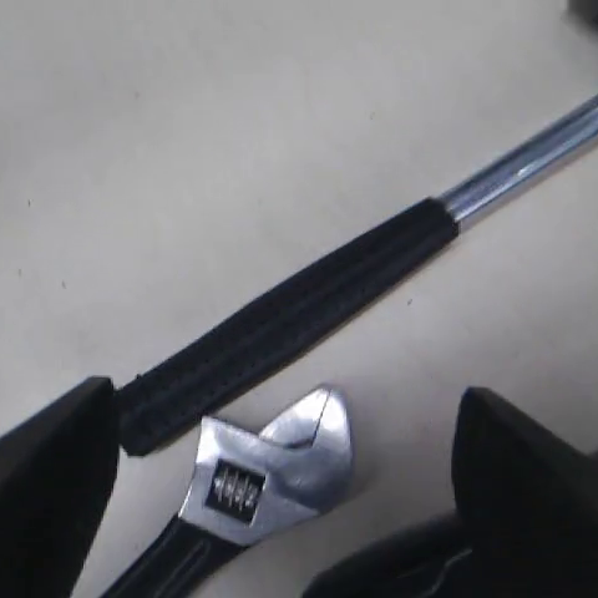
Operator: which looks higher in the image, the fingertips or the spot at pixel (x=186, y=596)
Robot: the fingertips
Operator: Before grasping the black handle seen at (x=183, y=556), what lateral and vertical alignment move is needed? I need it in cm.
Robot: left by 2.9 / down by 8.2
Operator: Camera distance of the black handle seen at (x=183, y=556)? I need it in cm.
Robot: 20.0
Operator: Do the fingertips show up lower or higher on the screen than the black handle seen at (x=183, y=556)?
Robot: higher
